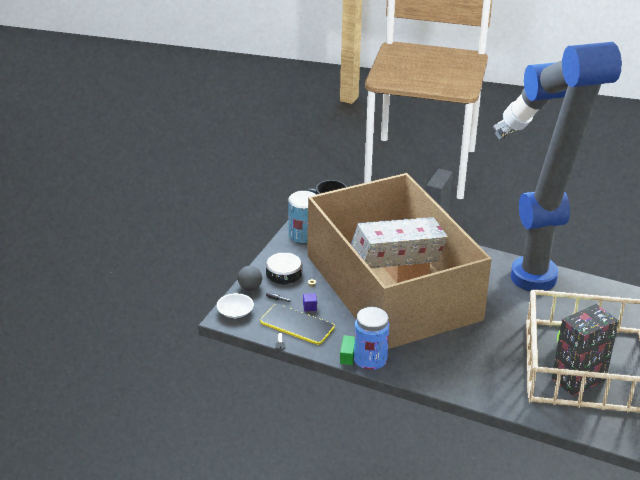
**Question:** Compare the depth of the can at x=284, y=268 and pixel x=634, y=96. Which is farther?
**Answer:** Pixel x=634, y=96 is further.

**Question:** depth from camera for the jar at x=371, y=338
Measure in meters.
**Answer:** Approximately 2.34 meters.

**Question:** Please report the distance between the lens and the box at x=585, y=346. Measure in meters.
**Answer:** Close to 2.27 meters.

